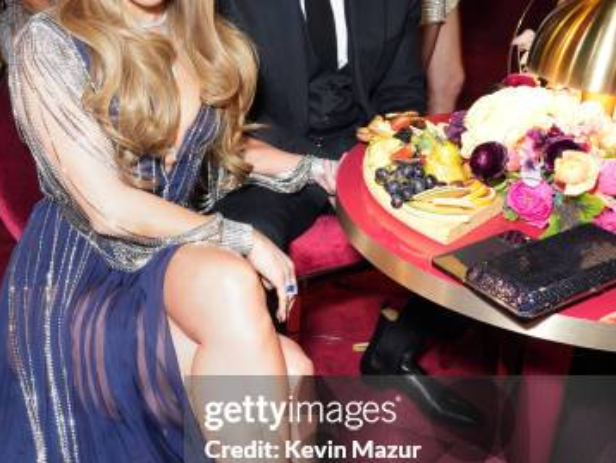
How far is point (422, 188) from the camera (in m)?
1.693
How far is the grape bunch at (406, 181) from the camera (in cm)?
171.9
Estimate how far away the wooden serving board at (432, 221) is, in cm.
162.0
